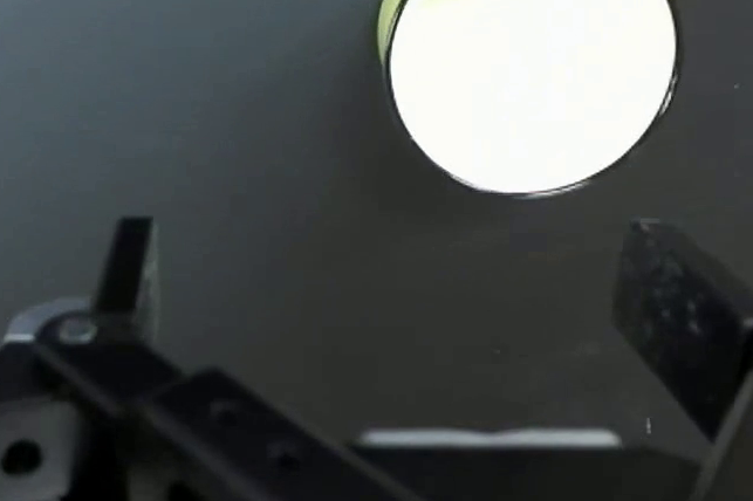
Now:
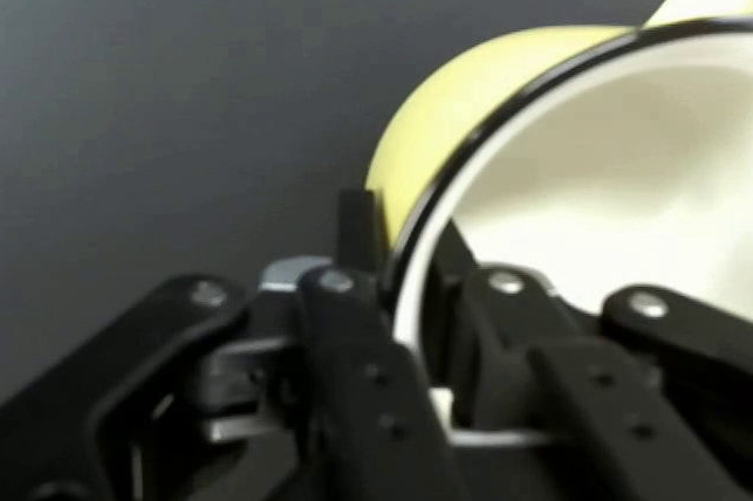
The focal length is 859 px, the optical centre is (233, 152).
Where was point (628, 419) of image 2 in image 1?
on the gripper
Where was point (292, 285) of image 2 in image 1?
on the gripper
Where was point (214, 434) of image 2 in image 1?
on the gripper
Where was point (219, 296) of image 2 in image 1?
on the gripper
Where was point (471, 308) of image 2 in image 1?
on the gripper
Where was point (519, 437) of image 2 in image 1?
on the gripper
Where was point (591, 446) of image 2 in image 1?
on the gripper
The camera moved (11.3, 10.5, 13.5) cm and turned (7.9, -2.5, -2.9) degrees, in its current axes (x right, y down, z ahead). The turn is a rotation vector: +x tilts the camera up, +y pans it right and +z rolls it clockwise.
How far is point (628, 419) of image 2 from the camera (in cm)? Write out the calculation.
Same point in image 1: it moves with the camera, so can't triangulate
Depth ~ 9.1 cm
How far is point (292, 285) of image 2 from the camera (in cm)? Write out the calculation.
Same point in image 1: it moves with the camera, so can't triangulate
Depth ~ 13.6 cm
